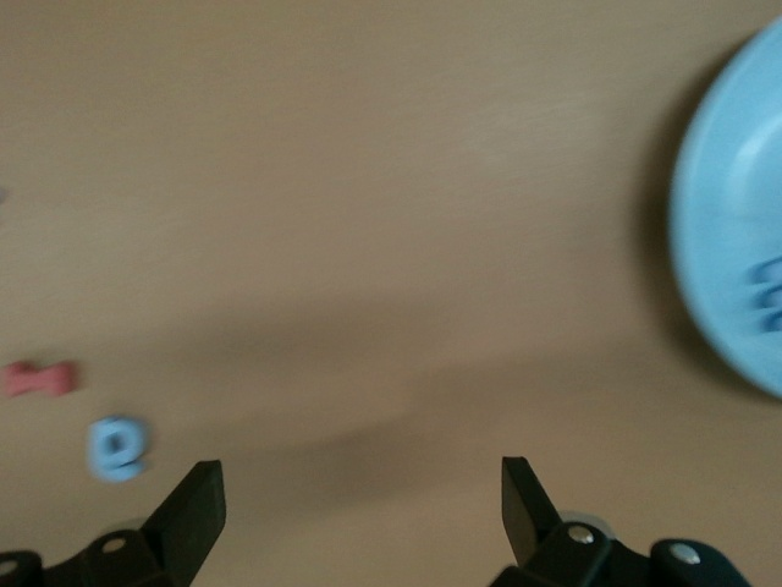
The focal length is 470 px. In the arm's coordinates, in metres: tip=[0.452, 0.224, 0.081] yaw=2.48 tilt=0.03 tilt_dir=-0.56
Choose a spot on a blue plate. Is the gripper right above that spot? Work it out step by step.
Blue plate: pixel (726, 201)
Where the gripper would land: (376, 388)
Error right in the picture ~ 0.175 m
Error up in the picture ~ 0.094 m
Picture right, in the arm's axes = (cos(yaw), sin(yaw)) = (cos(2.48), sin(2.48)) = (-0.789, 0.614)
Picture up, in the arm's axes = (-sin(yaw), cos(yaw)) = (-0.614, -0.789)
Move = error right * picture right + error up * picture up = 0.175 * (-0.789, 0.614) + 0.094 * (-0.614, -0.789) = (-0.196, 0.033) m
New position = tip + move = (0.452, 0.224) + (-0.196, 0.033) = (0.256, 0.257) m
Distance to move = sqrt((-0.196)**2 + 0.033**2) = 0.199 m
Lined up (within 0.02 m)? 0.199 >= 0.02, so no
